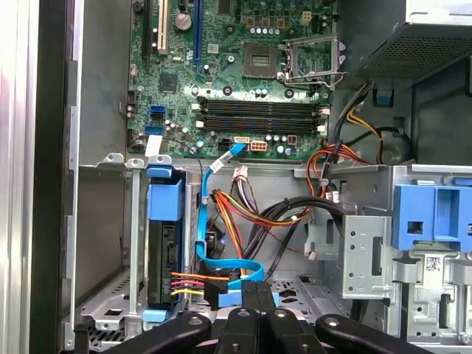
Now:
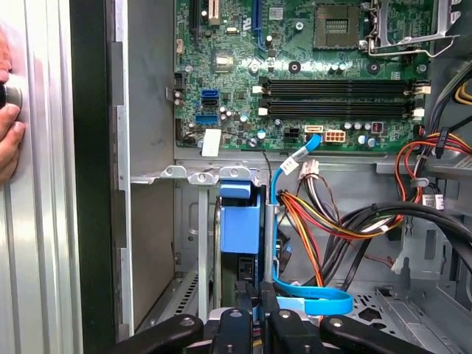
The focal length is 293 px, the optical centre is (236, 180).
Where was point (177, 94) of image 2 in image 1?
[129, 108]
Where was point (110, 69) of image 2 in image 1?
[67, 80]
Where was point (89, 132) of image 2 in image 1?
[48, 124]
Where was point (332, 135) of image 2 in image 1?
[256, 145]
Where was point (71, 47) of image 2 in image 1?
[38, 62]
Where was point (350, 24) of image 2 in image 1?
[270, 60]
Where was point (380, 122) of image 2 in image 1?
[294, 135]
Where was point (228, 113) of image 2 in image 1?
[171, 125]
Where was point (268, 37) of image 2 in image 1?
[206, 66]
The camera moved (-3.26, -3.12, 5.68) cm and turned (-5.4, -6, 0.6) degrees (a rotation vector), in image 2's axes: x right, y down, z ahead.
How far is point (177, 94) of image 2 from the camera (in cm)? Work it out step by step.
In image 1: (129, 108)
Lens distortion: small
Without the rotation = (129, 108) rotated by (5.4, 6, -0.6) degrees = (159, 82)
Disparity in x = 159 - 177 = -18 px
Pixels from centre = 159 - 236 = -77 px
Depth = (focal length * move right - pixels from centre * move ahead) / disparity = (293 * (-3.26) - (-77) * 5.68) / (-18) = (-955.18 - (-437.36)) / (-18) = -517.82 / (-18) = 28.8 cm
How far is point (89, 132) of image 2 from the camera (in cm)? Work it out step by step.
In image 1: (48, 124)
Lens distortion: small
Without the rotation = (48, 124) rotated by (5.4, 6, -0.6) degrees = (85, 101)
Disparity in y = 101 - 132 = -31 px
Pixels from centre = 101 - 180 = -79 px
Depth = (focal length * move down - pixels from centre * move ahead) / disparity = (293 * (-3.12) - (-79) * 5.68) / (-31) = (-914.16 - (-448.72)) / (-31) = -465.44 / (-31) = 15.0 cm
